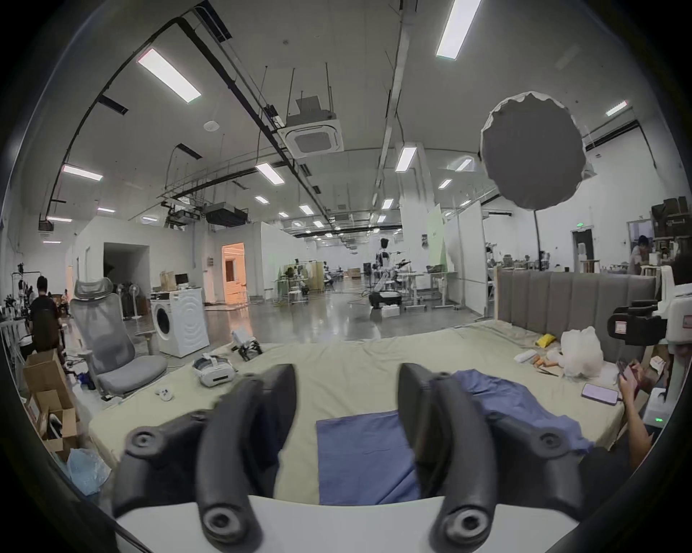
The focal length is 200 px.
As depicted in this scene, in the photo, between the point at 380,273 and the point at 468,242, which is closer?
the point at 468,242

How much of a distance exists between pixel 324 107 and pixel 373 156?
2.767 meters

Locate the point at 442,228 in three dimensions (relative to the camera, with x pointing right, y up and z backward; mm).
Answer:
(1989, 1003, -3871)

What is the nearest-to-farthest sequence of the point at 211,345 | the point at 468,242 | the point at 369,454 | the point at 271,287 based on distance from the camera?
the point at 369,454 → the point at 211,345 → the point at 468,242 → the point at 271,287

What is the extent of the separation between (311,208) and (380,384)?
309.34 inches

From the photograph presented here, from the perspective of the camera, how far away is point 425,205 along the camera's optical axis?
5.996m

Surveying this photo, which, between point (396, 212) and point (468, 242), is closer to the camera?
point (468, 242)

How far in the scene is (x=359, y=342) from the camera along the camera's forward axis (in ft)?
4.016

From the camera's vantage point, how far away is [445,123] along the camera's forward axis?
14.769ft

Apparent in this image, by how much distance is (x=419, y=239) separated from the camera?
19.667 feet

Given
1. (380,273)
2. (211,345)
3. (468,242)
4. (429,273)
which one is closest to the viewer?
(211,345)

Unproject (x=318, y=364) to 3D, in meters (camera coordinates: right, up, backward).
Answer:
(-0.136, -0.431, -0.937)

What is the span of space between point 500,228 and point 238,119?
10.853 metres

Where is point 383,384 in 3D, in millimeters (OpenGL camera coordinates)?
(144, -417, -713)

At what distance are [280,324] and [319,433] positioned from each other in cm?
359.8

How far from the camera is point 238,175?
4.525 metres

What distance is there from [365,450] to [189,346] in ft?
8.798

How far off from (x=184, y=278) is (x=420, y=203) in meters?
8.340

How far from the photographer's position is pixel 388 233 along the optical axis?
24.944 feet

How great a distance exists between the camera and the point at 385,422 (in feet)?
1.581

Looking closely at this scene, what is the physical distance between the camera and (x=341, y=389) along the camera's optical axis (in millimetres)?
709

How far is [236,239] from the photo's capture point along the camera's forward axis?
6867 mm
